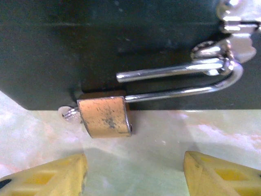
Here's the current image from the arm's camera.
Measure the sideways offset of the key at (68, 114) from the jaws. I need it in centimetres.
left 4.5 cm
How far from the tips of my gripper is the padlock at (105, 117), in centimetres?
approx. 3.1 cm
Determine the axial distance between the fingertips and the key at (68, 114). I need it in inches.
approx. 0.9 in
